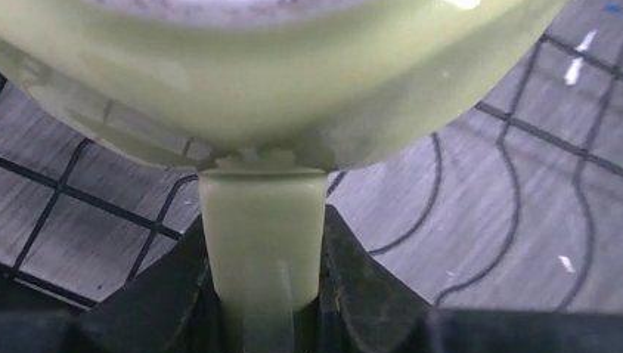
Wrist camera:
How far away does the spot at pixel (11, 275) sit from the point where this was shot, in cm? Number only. 20.3
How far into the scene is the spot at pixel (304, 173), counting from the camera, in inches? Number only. 3.3
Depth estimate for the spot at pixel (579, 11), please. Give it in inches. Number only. 10.2
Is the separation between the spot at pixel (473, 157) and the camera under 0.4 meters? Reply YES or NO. YES
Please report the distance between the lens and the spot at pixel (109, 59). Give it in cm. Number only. 6.1
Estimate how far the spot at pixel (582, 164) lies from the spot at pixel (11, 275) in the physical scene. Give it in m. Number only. 0.215
